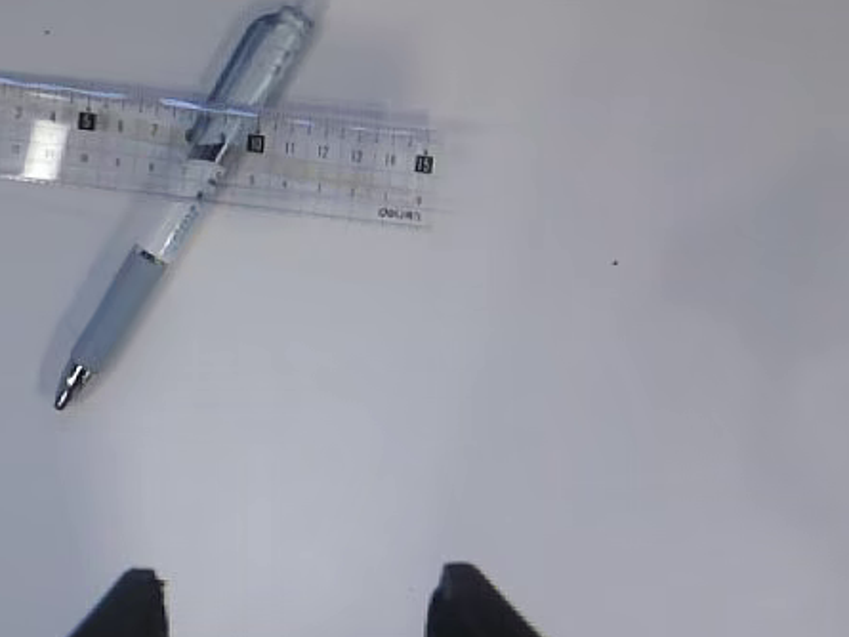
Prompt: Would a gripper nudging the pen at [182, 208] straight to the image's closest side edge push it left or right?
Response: Left.

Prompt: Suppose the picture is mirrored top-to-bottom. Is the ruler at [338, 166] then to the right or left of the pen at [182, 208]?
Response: Right.

